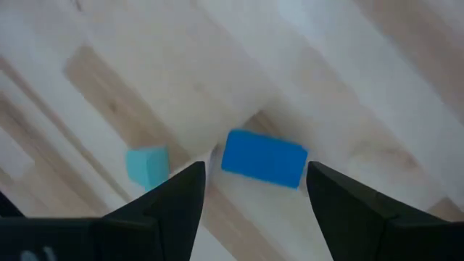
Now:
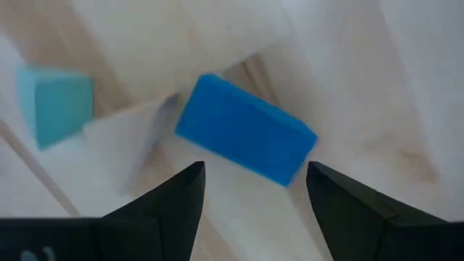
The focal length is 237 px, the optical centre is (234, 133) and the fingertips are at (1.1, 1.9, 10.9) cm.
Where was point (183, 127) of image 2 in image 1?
[225, 163]
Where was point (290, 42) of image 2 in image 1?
[279, 98]
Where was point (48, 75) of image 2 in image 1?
[142, 151]
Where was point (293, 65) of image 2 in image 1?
[286, 111]
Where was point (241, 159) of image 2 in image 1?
[263, 175]
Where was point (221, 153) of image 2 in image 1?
[251, 175]
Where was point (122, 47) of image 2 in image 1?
[181, 125]
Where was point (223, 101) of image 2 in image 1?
[245, 144]
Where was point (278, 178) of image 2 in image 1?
[288, 183]
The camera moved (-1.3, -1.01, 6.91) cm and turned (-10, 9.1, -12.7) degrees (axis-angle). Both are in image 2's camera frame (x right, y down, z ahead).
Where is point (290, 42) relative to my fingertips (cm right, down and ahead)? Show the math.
Same point in image 1: (279, 98)
Lens distortion: small
Without the rotation = (279, 98) rotated by (10, -9.1, 12.7) degrees = (253, 63)
Shift in x = 253 - 290 = -37 px
Pixels from centre = 253 - 234 = 19 px
Depth = (focal length * move right - pixels from centre * move ahead) / shift = (237 * (-1.3) - 19 * 6.91) / (-37) = (-308.1 - 131.29) / (-37) = -439.39 / (-37) = 11.9 cm
Right of the camera = (x - centre x) * depth / focal length = (290 - 234) * 11.9 / 237 = 2.8 cm
Down from the camera = (y - centre y) * depth / focal length = (42 - 133) * 11.9 / 237 = -4.6 cm
From the fingertips = (right, down, depth) - fingertips = (2.8, -4.6, 11.9) - (1.1, 1.9, 10.9) = (1.7, -6.5, 1.0) cm
Would the fingertips close on that exact spot? no
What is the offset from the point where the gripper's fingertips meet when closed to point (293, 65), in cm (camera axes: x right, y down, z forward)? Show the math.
Same point in image 1: (286, 111)
Lens distortion: small
Without the rotation = (286, 111) rotated by (10, -9.1, 12.7) degrees = (257, 78)
Shift in x = 257 - 293 = -36 px
Pixels from centre = 257 - 234 = 23 px
Depth = (focal length * move right - pixels from centre * move ahead) / shift = (237 * (-1.3) - 23 * 6.91) / (-36) = (-308.1 - 158.93) / (-36) = -467.03 / (-36) = 13.0 cm
Right of the camera = (x - centre x) * depth / focal length = (293 - 234) * 13.0 / 237 = 3.2 cm
Down from the camera = (y - centre y) * depth / focal length = (65 - 133) * 13.0 / 237 = -3.7 cm
From the fingertips = (right, down, depth) - fingertips = (3.2, -3.7, 13.0) - (1.1, 1.9, 10.9) = (2.1, -5.6, 2.1) cm
Would the fingertips close on that exact spot? no
